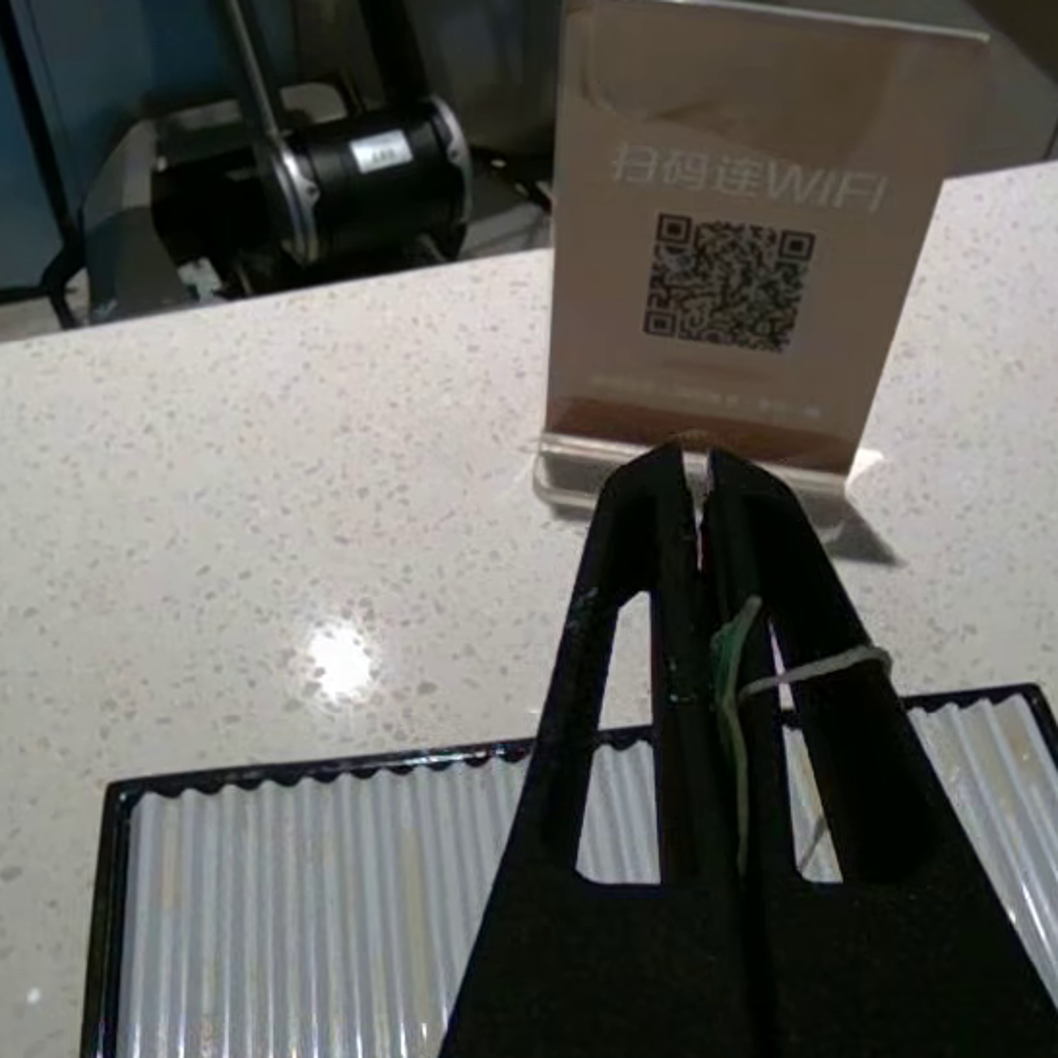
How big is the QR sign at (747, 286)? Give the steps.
Real size ≈ 4.4 cm
Opposite edges: (649, 272), (802, 294)
Size in pixels = sqrt((802 - 649)^2 + (294 - 272)^2) = 155 px
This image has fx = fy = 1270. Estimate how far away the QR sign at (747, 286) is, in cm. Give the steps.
Distance = focal length * real size / size in pixels = 1270 * 4.4 / 155 = 36.1 cm
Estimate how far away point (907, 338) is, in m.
0.467
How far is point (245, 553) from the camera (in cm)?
38.4
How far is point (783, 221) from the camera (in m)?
0.342
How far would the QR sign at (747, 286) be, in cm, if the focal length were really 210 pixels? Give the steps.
Distance = focal length * real size / size in pixels = 210 * 4.4 / 155 = 6.0 cm
